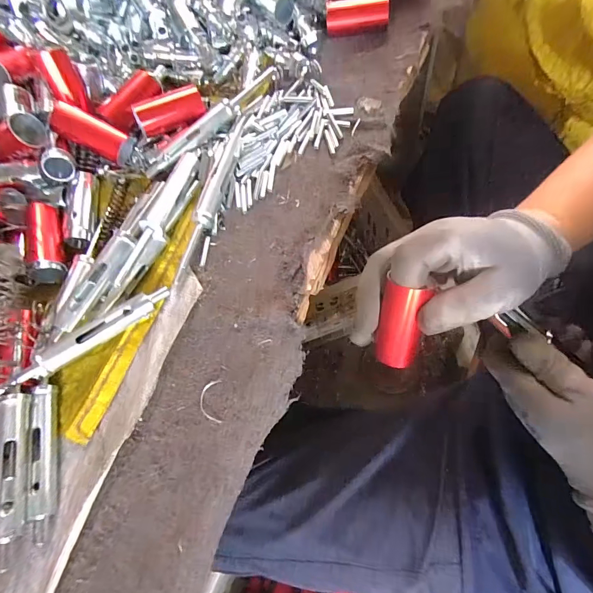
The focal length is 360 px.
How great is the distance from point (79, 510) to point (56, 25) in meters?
0.44

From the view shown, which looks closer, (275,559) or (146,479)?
(146,479)

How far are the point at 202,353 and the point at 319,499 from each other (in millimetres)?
180

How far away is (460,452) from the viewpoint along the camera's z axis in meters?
0.35

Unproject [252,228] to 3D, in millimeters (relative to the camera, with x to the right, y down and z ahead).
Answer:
(-38, -58, 307)

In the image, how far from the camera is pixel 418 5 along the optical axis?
0.37 m

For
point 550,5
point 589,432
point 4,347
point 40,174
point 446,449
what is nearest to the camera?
point 589,432

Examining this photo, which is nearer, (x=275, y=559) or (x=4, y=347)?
(x=4, y=347)

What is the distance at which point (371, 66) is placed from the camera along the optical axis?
0.36 m

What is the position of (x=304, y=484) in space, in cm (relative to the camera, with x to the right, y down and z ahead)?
(0.7, 17.7, 33.7)

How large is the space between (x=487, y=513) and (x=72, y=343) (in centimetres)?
37.2

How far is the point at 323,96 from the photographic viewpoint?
347 millimetres

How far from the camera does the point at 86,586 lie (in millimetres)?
223

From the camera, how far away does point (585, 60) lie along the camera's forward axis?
1.337 feet

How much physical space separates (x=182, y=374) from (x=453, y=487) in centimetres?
26.6

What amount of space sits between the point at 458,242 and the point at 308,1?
0.33m

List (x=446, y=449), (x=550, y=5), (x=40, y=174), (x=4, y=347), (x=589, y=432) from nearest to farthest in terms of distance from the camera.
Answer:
(x=589, y=432), (x=4, y=347), (x=40, y=174), (x=446, y=449), (x=550, y=5)

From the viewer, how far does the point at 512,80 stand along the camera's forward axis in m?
0.50

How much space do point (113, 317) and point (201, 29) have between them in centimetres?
31.3

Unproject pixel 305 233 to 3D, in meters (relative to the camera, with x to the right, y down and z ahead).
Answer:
(0.007, -0.052, 0.297)

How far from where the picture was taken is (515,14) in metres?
0.45

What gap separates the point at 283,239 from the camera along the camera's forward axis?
0.30 meters
